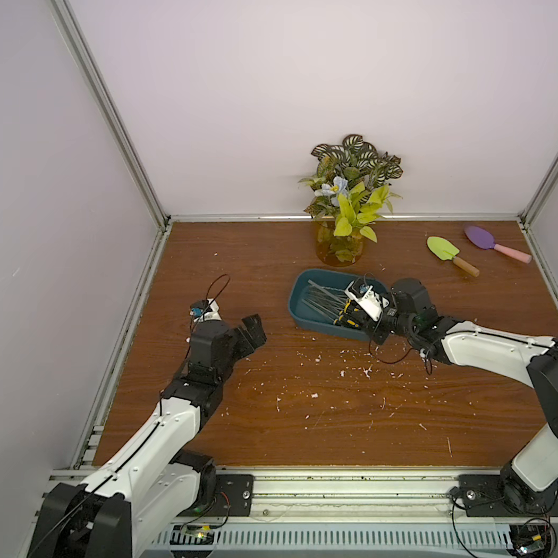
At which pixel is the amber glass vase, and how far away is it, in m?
(340, 252), 1.120 m
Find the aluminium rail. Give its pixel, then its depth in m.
(268, 496), 0.770 m
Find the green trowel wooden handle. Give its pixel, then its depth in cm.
(446, 251), 115.3 cm
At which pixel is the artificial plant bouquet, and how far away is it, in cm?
(352, 179), 106.0 cm
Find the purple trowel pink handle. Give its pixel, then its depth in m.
(477, 235), 1.190 m
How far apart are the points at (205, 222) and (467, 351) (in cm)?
91.0
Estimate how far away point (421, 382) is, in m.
0.902
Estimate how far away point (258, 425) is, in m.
0.845
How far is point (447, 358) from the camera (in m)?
0.665
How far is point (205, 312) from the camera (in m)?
0.764
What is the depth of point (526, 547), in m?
0.726
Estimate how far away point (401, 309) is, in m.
0.732
